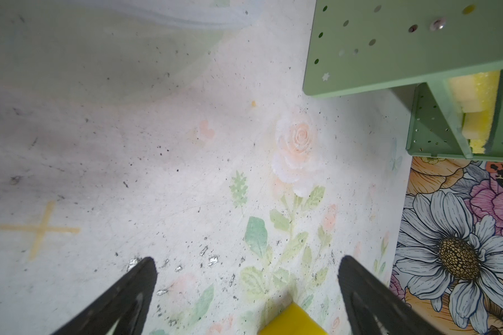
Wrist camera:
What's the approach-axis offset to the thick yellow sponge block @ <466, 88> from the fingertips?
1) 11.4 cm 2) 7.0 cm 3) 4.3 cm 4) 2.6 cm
1)
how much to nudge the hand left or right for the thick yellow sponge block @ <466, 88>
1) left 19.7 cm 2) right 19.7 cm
2)
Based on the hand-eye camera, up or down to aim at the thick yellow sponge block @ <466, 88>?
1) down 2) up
2)
